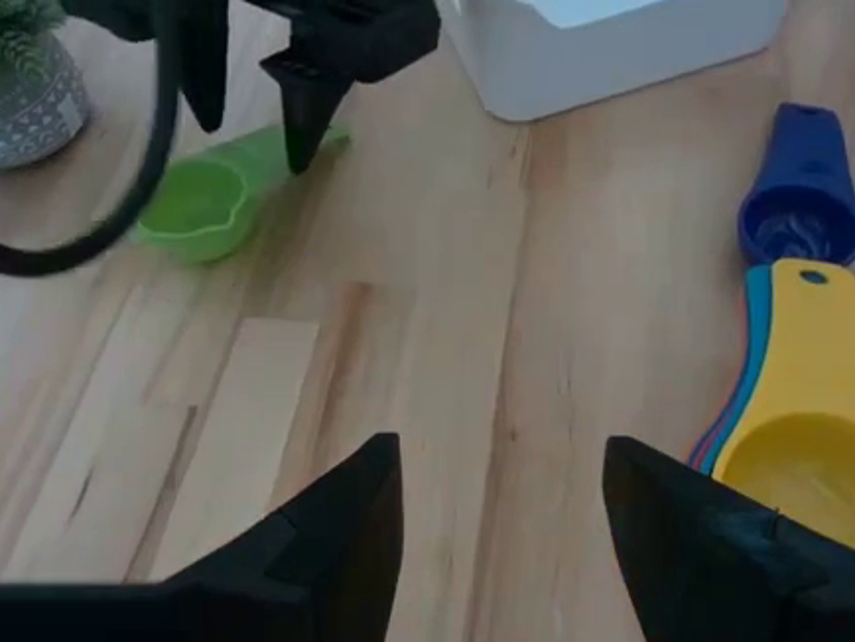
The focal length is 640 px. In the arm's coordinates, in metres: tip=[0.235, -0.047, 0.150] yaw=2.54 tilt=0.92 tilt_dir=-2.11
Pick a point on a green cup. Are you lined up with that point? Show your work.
Green cup: pixel (197, 207)
Spot straight below the gripper: (520, 634)
Error right in the image ≈ -0.166 m
Error up in the image ≈ 0.217 m
Image right, in the arm's axes = (cos(yaw), sin(yaw)) = (cos(2.54), sin(2.54)) = (-0.824, 0.566)
Image up, in the arm's axes = (-sin(yaw), cos(yaw)) = (-0.566, -0.824)
Move = error right * image right + error up * image up = -0.166 * (-0.824, 0.566) + 0.217 * (-0.566, -0.824) = (0.014, -0.273) m
New position = tip + move = (0.235, -0.047) + (0.014, -0.273) = (0.249, -0.320) m
Length of the move = sqrt(0.014^2 + (-0.273)^2) = 0.273 m
Lined up (within 0.02 m)? 0.273 >= 0.02, so no
